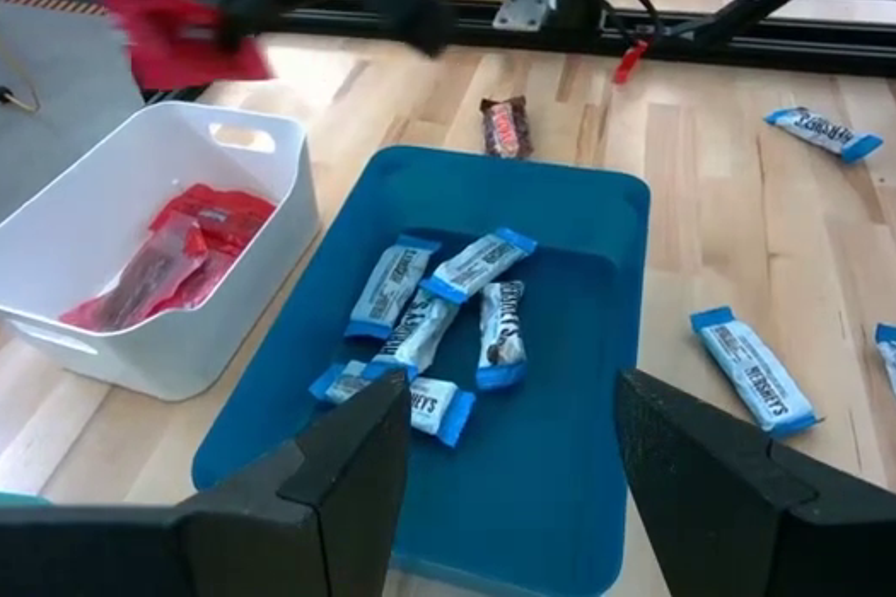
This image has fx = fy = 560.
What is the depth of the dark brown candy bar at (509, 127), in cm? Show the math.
True span ≈ 4.0 cm
Endpoints: (483, 131), (528, 125)
Span in the image = √((528 - 483)² + (131 - 125)²) = 45 px
Depth = focal length · true span / span in the image = 560 · 4.0 / 45 = 49.8 cm
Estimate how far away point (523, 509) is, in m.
0.286
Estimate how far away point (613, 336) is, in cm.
34.5
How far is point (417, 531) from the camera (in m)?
0.282
